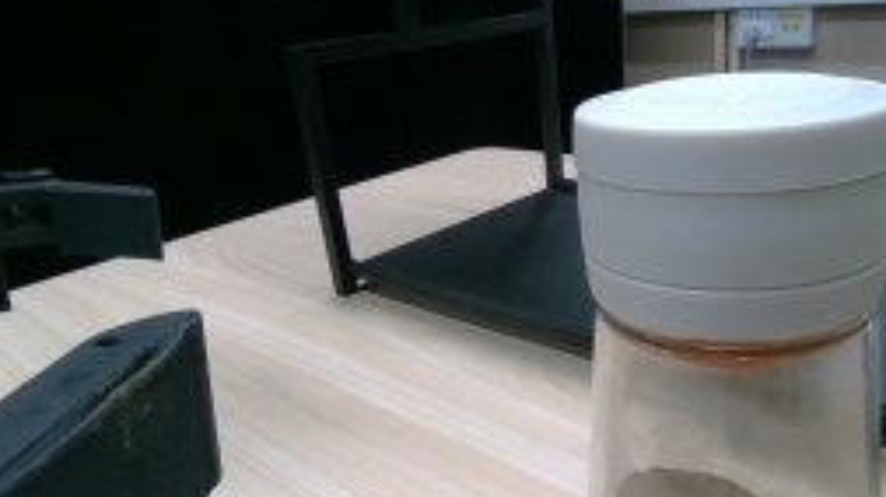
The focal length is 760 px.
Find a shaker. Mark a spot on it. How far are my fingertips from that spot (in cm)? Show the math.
Where the fingertips would meet: at (567, 342), depth ≈ 11.2 cm
Shaker: at (733, 390), depth ≈ 13.0 cm
Forward = object depth - fingertip depth = 13.0 - 11.2 = 1.8 cm
Right of the fingertips ≈ 3.0 cm
Down from the fingertips ≈ 1.0 cm
Distance = sqrt(forward^2 + right^2 + down^2) = sqrt(1.8^2 + 3.0^2 + 1.0^2) = 3.6 cm
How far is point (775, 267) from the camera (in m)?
0.119
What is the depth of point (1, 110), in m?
1.088
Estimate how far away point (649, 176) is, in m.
0.119
